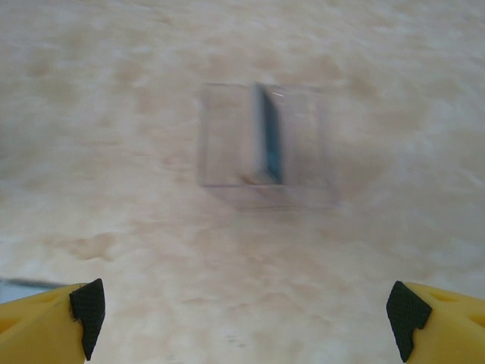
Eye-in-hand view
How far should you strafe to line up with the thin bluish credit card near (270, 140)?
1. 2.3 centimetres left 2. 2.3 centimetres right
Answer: 2
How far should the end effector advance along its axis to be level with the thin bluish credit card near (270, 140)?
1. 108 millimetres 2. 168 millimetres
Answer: 2
